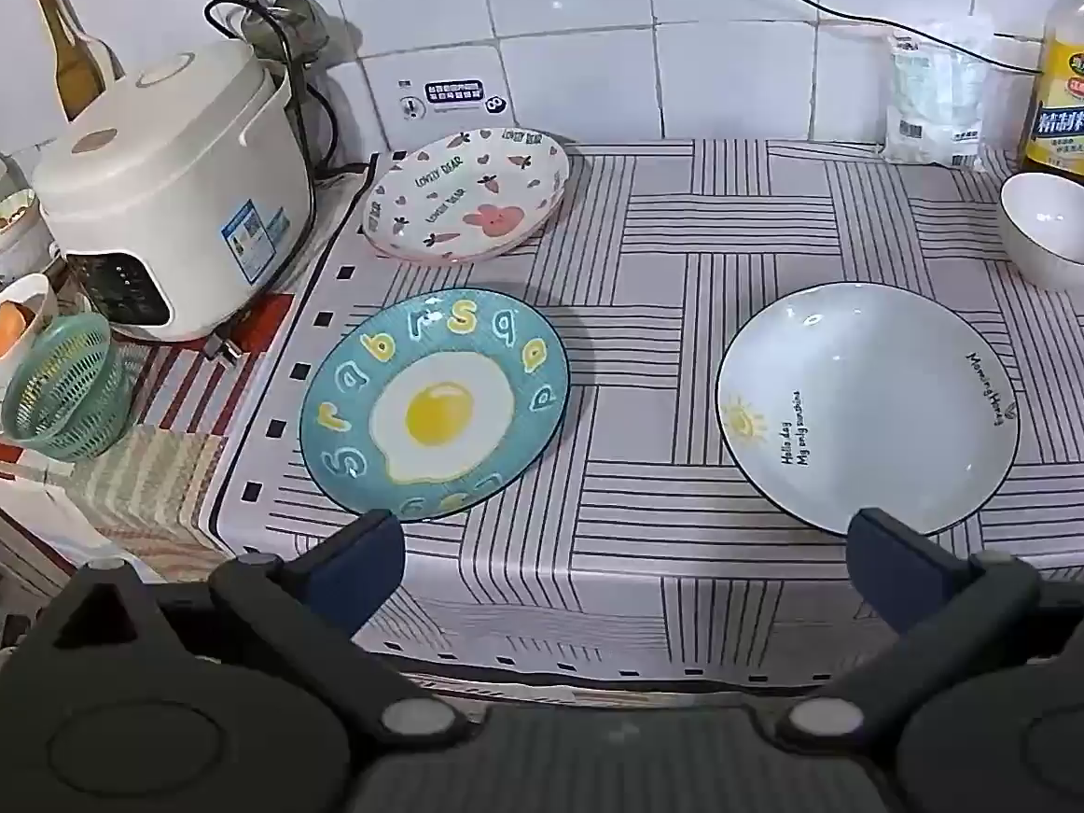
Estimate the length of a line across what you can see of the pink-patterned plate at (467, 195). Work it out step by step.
Actual span ≈ 20.3 cm
Edge pixels: (361, 230), (570, 163)
Span in pixels = sqrt((570 - 361)^2 + (230 - 163)^2) = 219 px
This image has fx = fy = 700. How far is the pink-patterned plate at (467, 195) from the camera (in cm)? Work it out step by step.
Depth = focal length * actual span / span in pixels = 700 * 20.3 / 219 = 64.9 cm
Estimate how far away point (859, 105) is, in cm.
62.8
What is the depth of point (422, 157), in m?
0.669
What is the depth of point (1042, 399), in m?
0.436
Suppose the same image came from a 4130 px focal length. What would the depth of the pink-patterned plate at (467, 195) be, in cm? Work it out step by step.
Depth = focal length * actual span / span in pixels = 4130 * 20.3 / 219 = 382.8 cm
